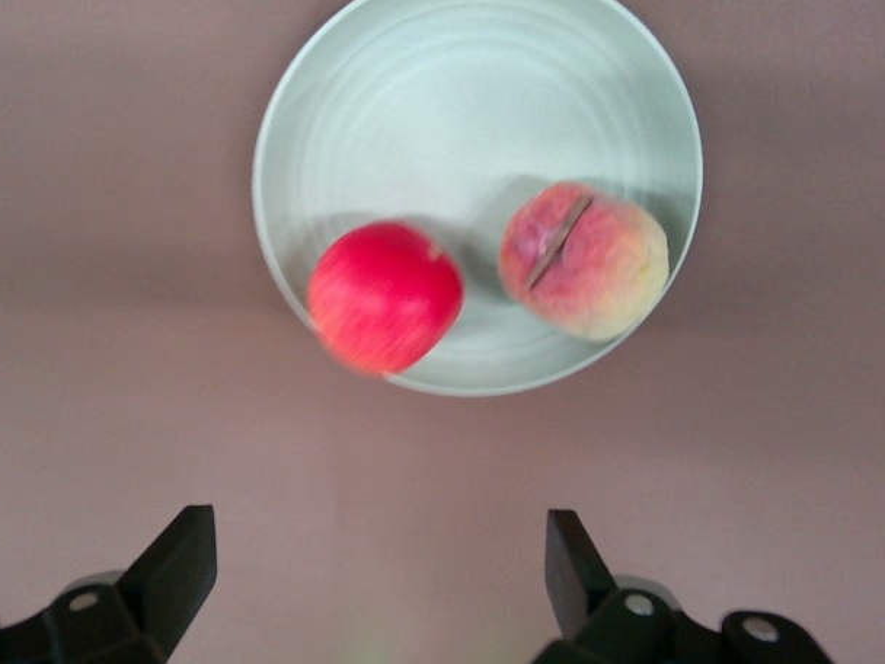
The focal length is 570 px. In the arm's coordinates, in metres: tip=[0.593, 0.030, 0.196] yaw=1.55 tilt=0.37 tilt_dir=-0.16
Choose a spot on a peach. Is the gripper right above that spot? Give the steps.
Peach: pixel (604, 277)
Where the gripper would land: (410, 330)
Error right in the image ≈ 0.085 m
Error up in the image ≈ 0.030 m
Image right, in the arm's axes = (cos(yaw), sin(yaw)) = (cos(1.55), sin(1.55)) = (0.021, 1.000)
Image up, in the arm's axes = (-sin(yaw), cos(yaw)) = (-1.000, 0.021)
Move = error right * image right + error up * image up = 0.085 * (0.021, 1.000) + 0.030 * (-1.000, 0.021) = (-0.028, 0.086) m
Goal = tip + move = (0.593, 0.030) + (-0.028, 0.086) = (0.565, 0.116) m
Length of the move = sqrt((-0.028)^2 + 0.086^2) = 0.090 m
Lined up (within 0.02 m)? 0.090 >= 0.02, so no
